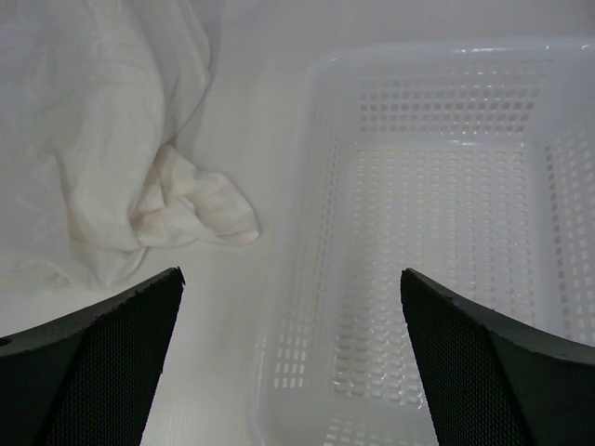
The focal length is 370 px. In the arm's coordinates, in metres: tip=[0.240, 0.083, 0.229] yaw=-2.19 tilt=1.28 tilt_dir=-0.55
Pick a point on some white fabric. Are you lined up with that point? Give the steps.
White fabric: at (104, 78)
Going straight down, the gripper lands at: (339, 335)
Offset right in the image ≈ -0.225 m
Offset up in the image ≈ 0.251 m
Image right, in the arm's axes = (cos(yaw), sin(yaw)) = (cos(-2.19), sin(-2.19)) = (-0.580, -0.814)
Image up, in the arm's axes = (-sin(yaw), cos(yaw)) = (0.814, -0.580)
Move = offset right × image right + offset up × image up = -0.225 × (-0.580, -0.814) + 0.251 × (0.814, -0.580) = (0.335, 0.038) m
New position = tip + move = (0.240, 0.083) + (0.335, 0.038) = (0.575, 0.121) m
Distance to move = √(0.335² + 0.038²) = 0.337 m
Lined up (within 0.02 m)? 0.337 ≥ 0.02, so no
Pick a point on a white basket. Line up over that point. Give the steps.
White basket: at (442, 160)
Going straight down, the gripper lands at: (339, 335)
Offset right in the image ≈ 0.119 m
Offset up in the image ≈ 0.176 m
Image right, in the arm's axes = (cos(yaw), sin(yaw)) = (cos(-2.19), sin(-2.19)) = (-0.580, -0.814)
Image up, in the arm's axes = (-sin(yaw), cos(yaw)) = (0.814, -0.580)
Move = offset right × image right + offset up × image up = 0.119 × (-0.580, -0.814) + 0.176 × (0.814, -0.580) = (0.074, -0.199) m
New position = tip + move = (0.240, 0.083) + (0.074, -0.199) = (0.314, -0.116) m
Distance to move = √(0.074² + (-0.199)²) = 0.212 m
Lined up to begin with (within 0.02 m)? 0.212 ≥ 0.02, so no
